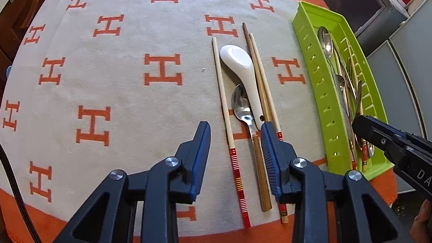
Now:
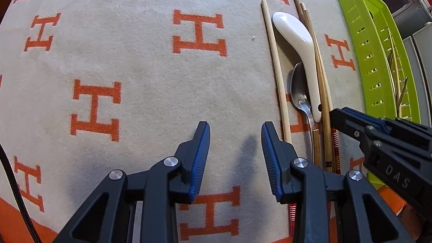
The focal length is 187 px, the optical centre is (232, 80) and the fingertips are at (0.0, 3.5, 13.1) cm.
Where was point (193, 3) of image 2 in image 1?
[158, 48]
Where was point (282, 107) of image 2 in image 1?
[226, 120]
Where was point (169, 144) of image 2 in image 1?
[140, 148]
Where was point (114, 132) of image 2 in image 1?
[106, 140]
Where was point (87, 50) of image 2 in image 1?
[86, 85]
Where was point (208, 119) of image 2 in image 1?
[168, 130]
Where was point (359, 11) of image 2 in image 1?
[307, 31]
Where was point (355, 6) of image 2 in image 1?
[304, 26]
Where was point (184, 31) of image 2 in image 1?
[152, 69]
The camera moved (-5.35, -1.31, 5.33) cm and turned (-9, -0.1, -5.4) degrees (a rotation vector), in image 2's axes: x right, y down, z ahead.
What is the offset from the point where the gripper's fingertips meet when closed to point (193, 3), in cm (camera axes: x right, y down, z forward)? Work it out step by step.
Match in image 1: (158, 48)
Lens distortion: too large to triangulate
Depth by eye ≈ 17.0 cm
Right of the camera ≈ -3.9 cm
Down from the camera ≈ -7.6 cm
Offset = (right, down, depth) - fingertips = (-3.9, -7.6, 17.0) - (0.0, 3.5, 13.1) = (-3.9, -11.1, 3.9) cm
Between the fingers? no
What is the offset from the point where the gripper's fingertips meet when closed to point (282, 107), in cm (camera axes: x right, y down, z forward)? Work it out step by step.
Match in image 1: (226, 120)
Lens distortion: small
Without the rotation = (226, 120) rotated by (9, 0.1, 5.4) degrees = (224, 89)
Parallax in x = 224 - 282 = -58 px
Pixels from centre = 224 - 232 = -8 px
Depth = (focal length · move right - pixels from centre · move ahead) / parallax = (187 · (-5.35) - (-8) · 5.33) / (-58) = (-1000.45 - (-42.64)) / (-58) = -957.81 / (-58) = 16.5 cm
Right of the camera = (x - centre x) · depth / focal length = (282 - 232) · 16.5 / 187 = 4.4 cm
Down from the camera = (y - centre y) · depth / focal length = (107 - 80) · 16.5 / 187 = 2.4 cm
Offset = (right, down, depth) - fingertips = (4.4, 2.4, 16.5) - (0.0, 3.5, 13.1) = (4.4, -1.1, 3.4) cm
Between the fingers? no
